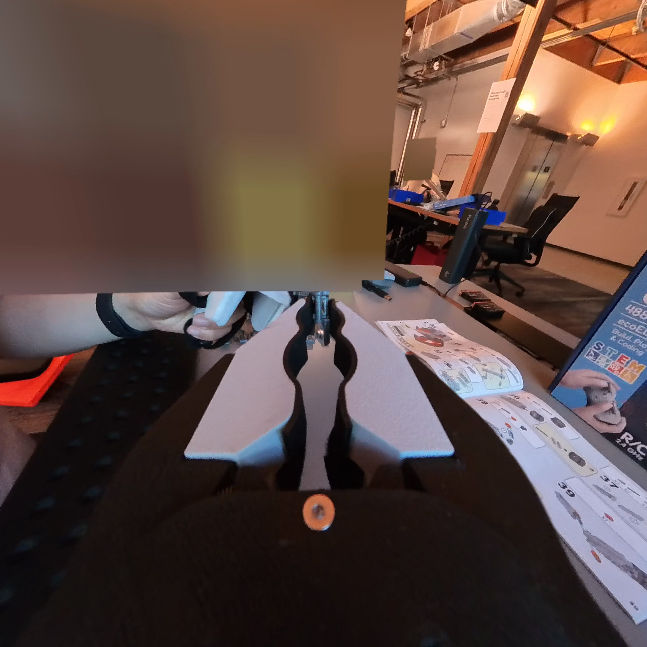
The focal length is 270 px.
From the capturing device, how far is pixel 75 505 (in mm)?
164

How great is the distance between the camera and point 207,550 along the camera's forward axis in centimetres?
4.5

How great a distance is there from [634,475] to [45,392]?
155.9 cm

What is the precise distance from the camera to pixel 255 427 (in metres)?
0.07

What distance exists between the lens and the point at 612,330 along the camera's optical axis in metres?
0.29

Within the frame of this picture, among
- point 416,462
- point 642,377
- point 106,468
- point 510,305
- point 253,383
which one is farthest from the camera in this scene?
point 510,305

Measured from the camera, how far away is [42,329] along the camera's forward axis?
0.28 metres

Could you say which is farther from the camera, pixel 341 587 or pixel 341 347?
pixel 341 347

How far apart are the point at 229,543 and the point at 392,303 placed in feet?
1.75

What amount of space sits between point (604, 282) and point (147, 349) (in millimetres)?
5953

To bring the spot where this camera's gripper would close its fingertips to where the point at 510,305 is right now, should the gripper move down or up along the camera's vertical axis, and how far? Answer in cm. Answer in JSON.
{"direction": "up", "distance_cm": 2.9}

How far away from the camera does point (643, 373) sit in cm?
27.3

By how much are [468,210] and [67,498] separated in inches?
30.91

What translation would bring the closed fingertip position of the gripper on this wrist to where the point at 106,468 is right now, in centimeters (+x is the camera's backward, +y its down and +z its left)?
(-3.2, 11.2, 14.6)

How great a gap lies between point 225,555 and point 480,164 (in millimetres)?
3954

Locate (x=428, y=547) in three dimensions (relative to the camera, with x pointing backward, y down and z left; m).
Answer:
(-0.046, 0.038, -0.018)

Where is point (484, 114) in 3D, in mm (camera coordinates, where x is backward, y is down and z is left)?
(-2933, -2263, -1742)

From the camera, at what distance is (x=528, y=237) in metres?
2.57

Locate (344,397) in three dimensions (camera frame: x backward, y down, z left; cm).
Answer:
(-7.8, 2.1, -0.6)

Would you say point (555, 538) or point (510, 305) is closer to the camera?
point (555, 538)

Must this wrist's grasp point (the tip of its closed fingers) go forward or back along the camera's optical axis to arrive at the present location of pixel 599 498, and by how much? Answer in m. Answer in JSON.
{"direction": "forward", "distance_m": 0.084}

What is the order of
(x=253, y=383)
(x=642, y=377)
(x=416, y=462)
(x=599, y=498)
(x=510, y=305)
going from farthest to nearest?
(x=510, y=305) > (x=642, y=377) > (x=599, y=498) > (x=253, y=383) > (x=416, y=462)

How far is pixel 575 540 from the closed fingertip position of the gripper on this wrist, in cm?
26.6

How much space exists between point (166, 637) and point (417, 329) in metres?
0.46

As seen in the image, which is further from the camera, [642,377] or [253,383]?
[642,377]

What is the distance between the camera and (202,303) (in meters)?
0.20

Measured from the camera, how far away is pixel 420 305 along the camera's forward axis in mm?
558
